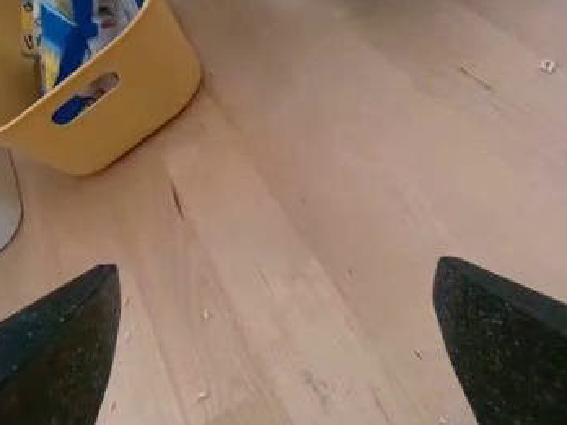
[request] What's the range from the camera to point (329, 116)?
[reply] 29.2 cm
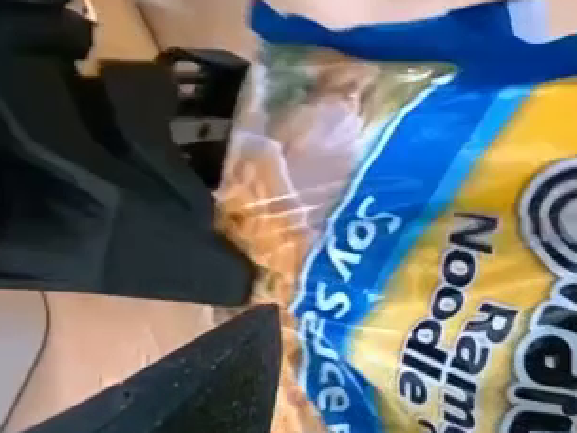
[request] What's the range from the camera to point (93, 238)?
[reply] 15.0 cm
